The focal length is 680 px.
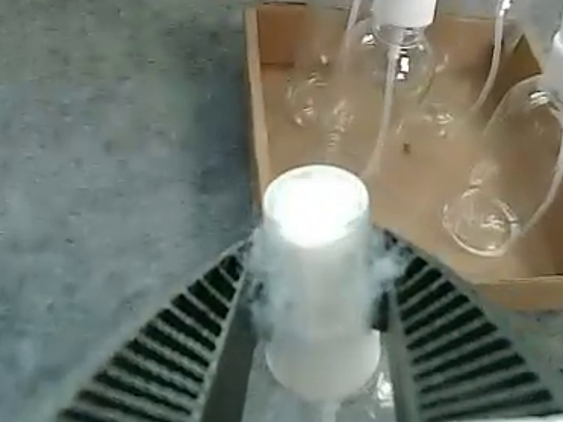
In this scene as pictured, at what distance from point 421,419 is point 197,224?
0.222 metres

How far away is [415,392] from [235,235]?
0.215 metres

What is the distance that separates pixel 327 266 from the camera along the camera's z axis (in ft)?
0.366

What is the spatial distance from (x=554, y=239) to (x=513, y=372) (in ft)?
0.822

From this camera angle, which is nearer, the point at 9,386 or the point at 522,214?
the point at 9,386

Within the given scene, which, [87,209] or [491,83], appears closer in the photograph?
[87,209]

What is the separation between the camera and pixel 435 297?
0.106 m

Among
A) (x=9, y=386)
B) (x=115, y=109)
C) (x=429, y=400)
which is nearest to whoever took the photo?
(x=429, y=400)

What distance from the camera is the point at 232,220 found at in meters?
0.306

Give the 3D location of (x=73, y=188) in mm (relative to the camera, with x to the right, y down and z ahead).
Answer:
(-92, -10, 307)

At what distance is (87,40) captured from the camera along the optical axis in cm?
35.5

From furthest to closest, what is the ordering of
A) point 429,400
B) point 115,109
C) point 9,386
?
point 115,109
point 9,386
point 429,400

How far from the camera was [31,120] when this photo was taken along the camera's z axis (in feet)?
1.065

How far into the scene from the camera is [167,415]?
0.309 ft

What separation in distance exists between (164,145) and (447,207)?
138 mm

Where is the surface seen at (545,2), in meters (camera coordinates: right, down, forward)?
(0.166, -0.131, 0.414)

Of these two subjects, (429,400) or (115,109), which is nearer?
(429,400)

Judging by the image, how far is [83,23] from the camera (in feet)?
1.183

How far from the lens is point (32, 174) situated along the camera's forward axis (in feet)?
1.016

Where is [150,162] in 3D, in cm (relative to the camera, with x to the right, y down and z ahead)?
(-6.0, -2.2, 31.8)

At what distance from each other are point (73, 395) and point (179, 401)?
0.045ft

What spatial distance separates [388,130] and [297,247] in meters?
0.241

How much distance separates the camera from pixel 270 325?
12.2cm
